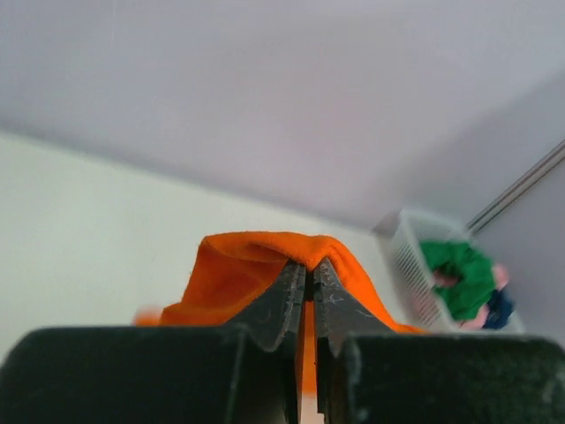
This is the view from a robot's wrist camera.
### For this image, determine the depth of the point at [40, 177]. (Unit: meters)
~0.680 meters

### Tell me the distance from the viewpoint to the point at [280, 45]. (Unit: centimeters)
~64.1 centimeters

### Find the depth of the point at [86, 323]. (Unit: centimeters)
~55.3 centimeters

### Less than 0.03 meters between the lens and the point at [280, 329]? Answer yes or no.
no

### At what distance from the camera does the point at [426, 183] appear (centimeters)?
~92.2 centimeters

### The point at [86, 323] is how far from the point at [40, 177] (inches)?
~11.2 inches

